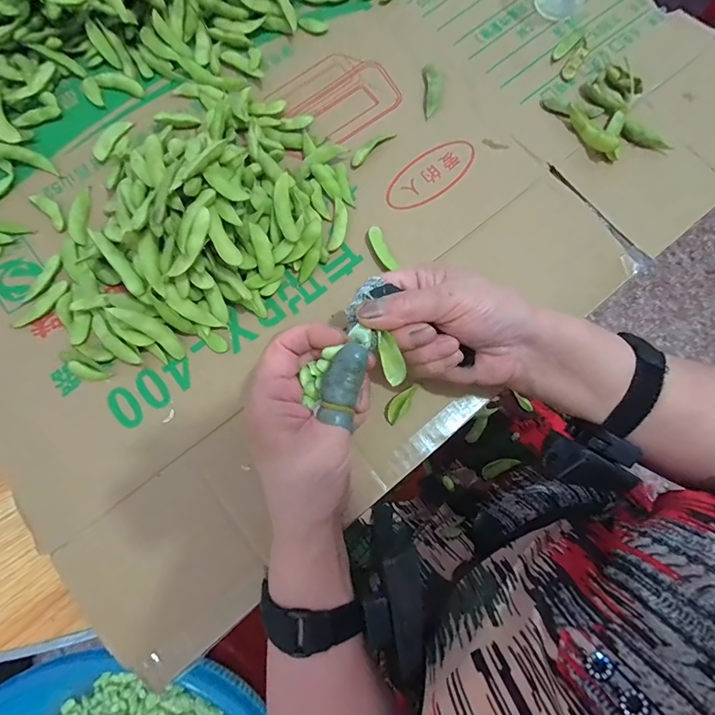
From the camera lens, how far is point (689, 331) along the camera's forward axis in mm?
1061

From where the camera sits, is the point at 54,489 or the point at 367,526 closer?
the point at 54,489

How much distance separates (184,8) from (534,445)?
572 mm

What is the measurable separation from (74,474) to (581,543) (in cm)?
36.8

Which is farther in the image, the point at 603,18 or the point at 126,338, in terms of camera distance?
the point at 603,18

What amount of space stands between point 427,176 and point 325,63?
0.520 feet

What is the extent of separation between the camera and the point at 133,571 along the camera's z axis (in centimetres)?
27.9

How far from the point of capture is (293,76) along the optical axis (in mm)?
391

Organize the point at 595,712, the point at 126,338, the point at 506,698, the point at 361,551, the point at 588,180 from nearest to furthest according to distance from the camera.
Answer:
the point at 595,712
the point at 506,698
the point at 126,338
the point at 588,180
the point at 361,551

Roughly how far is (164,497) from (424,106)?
15.59 inches

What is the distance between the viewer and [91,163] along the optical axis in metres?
0.357

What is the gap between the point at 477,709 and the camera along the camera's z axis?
0.205 metres

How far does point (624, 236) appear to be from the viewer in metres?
0.349

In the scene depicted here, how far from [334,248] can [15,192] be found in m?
0.280

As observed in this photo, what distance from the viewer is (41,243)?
1.114 ft

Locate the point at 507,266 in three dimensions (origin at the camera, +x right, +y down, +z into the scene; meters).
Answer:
(0.141, -0.085, 0.381)

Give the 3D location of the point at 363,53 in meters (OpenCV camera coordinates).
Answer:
(0.006, -0.296, 0.394)

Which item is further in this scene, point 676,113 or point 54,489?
point 676,113

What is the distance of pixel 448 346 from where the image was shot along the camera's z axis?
0.822 ft

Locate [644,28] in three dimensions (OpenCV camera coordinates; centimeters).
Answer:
(27.7, -31.7, 39.1)

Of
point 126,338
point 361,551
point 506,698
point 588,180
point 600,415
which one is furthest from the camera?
point 361,551

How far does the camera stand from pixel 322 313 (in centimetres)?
33.3

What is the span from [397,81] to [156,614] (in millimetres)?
483
